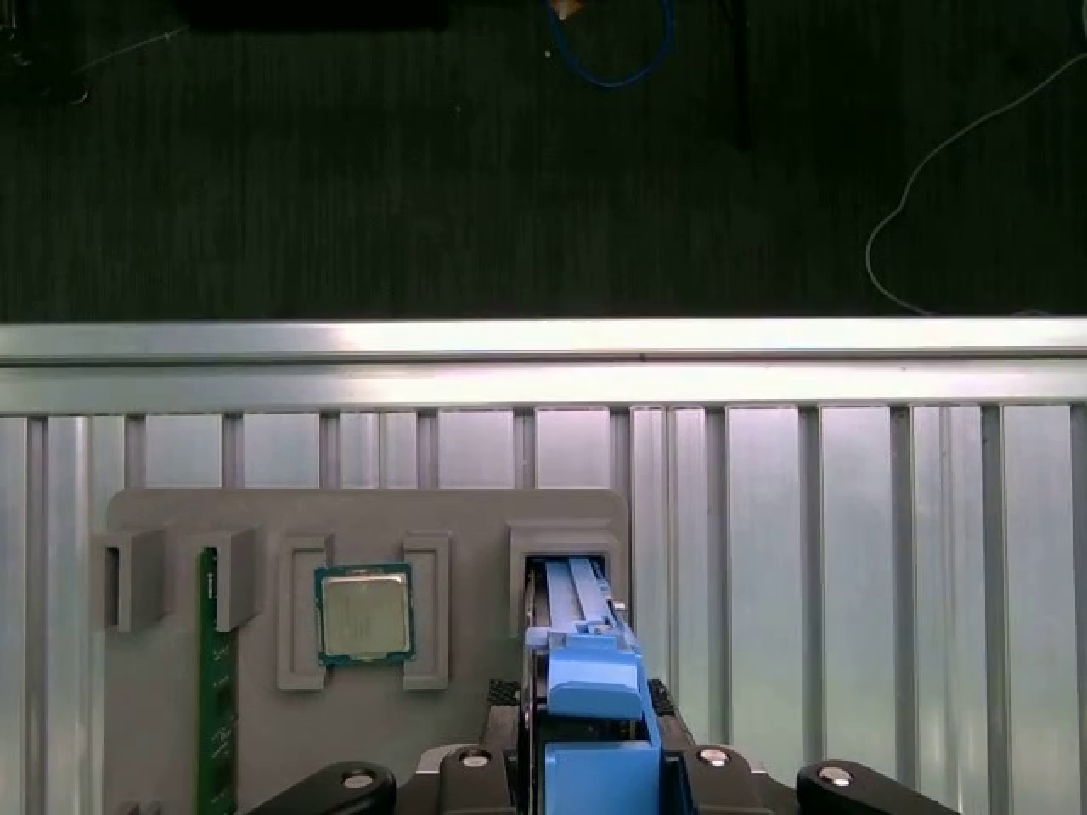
### What does the processor chip located at [364, 601] measure across, in inches?
1.4 inches

